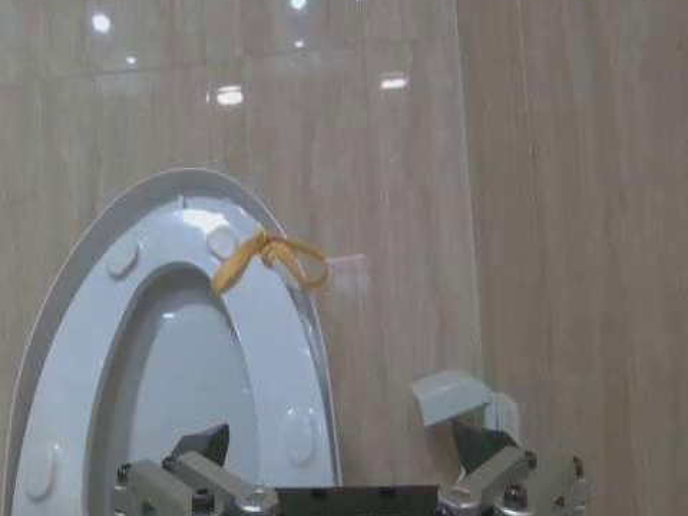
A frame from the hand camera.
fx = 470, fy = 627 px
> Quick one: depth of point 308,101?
91.2 cm
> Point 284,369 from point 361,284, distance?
37.8 cm
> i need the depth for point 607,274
51.2 cm
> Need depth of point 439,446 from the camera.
88.6 cm
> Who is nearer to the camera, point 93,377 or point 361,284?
point 93,377
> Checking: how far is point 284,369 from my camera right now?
54.6 cm
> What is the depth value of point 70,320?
58.1 cm
